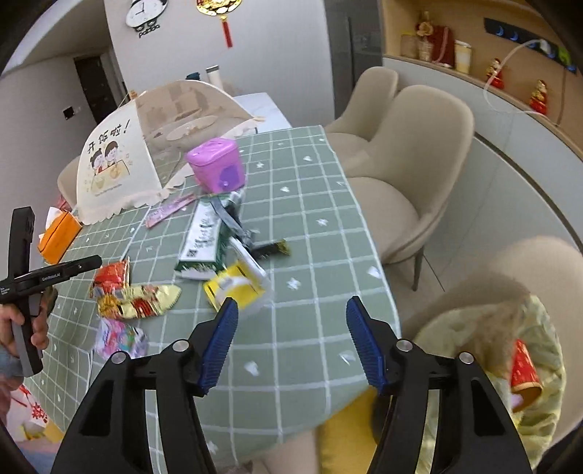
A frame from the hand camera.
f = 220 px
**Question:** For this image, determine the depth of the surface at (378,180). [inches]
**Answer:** 35.6 in.

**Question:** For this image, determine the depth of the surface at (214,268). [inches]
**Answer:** 10.6 in.

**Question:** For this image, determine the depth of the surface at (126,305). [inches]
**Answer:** 9.8 in.

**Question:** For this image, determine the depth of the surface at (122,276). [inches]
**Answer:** 11.2 in.

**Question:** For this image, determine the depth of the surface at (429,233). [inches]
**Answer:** 25.1 in.

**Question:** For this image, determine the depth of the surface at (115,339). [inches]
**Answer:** 8.7 in.

